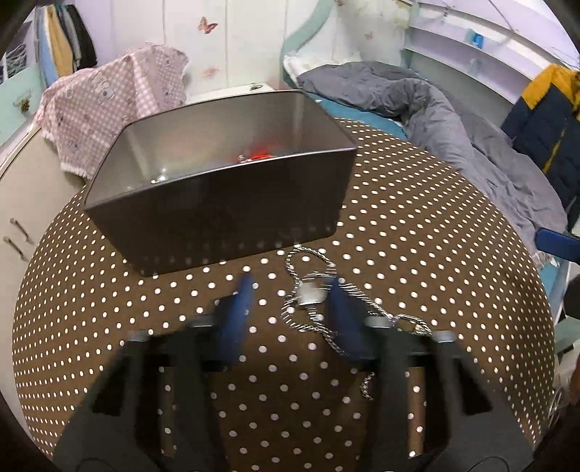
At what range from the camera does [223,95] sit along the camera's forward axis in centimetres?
117.1

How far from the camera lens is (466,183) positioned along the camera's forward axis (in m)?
0.206

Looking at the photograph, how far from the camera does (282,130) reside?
6.85 inches

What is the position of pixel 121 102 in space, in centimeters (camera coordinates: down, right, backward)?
(-43.3, -60.3, -53.0)

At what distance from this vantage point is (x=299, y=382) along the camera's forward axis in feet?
0.298

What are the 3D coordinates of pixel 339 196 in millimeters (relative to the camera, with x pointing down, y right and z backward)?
(-15, 26, -120)

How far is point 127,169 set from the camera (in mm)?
123

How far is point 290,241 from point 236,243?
0.110 feet

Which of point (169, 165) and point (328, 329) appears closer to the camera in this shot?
point (328, 329)

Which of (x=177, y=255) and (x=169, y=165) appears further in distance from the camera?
(x=169, y=165)

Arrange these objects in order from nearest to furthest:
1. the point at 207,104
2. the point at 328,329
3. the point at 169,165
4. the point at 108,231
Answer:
the point at 108,231 < the point at 328,329 < the point at 207,104 < the point at 169,165

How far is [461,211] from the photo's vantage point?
0.569ft

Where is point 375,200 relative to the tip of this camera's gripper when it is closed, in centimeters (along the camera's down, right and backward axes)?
(-5.5, 6.8, -4.3)

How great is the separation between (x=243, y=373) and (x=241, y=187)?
9.1 cm

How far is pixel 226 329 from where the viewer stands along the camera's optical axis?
0.256 ft

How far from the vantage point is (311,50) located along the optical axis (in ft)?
3.993

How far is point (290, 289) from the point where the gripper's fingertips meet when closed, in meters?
0.006

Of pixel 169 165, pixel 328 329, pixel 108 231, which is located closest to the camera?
pixel 108 231

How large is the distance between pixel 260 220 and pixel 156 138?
0.112 meters

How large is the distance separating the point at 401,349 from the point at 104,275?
18.2 cm

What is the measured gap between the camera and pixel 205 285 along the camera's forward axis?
12.2 cm

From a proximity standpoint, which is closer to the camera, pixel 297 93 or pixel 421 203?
pixel 297 93

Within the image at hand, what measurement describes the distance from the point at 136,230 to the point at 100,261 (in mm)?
81

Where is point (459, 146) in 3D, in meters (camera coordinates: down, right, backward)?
(-0.244, 0.528, -0.527)

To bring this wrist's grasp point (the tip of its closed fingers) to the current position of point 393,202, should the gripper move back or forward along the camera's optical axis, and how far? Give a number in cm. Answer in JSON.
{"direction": "forward", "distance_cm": 4.3}

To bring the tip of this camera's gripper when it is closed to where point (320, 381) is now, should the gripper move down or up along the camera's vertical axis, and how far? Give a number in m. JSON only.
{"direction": "down", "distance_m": 0.043}

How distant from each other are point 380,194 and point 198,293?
0.516 feet
